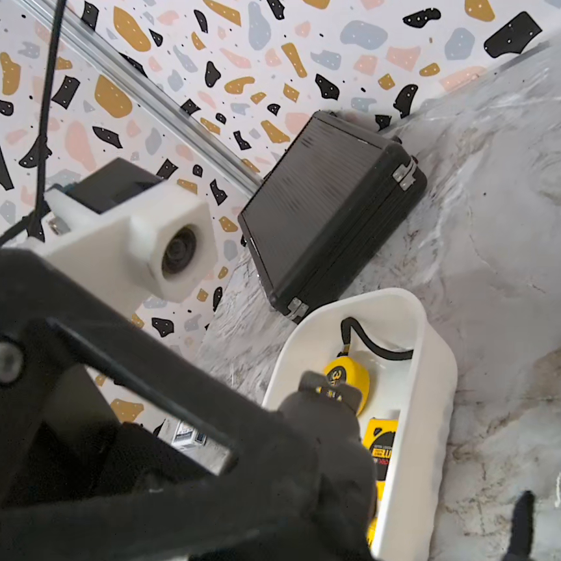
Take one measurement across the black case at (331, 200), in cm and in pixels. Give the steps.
Physical size ≈ 19.6 cm
Edge pixels: (263, 286), (382, 137)
Size in pixels = √((382 − 263)² + (286 − 137)²) = 191 px
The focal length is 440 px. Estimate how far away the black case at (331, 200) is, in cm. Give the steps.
Depth = focal length × physical size / size in pixels = 440 × 19.6 / 191 = 45.2 cm
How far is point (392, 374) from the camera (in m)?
0.378
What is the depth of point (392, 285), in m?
0.437
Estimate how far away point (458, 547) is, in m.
0.269
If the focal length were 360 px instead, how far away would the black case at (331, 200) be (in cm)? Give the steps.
Depth = focal length × physical size / size in pixels = 360 × 19.6 / 191 = 36.9 cm
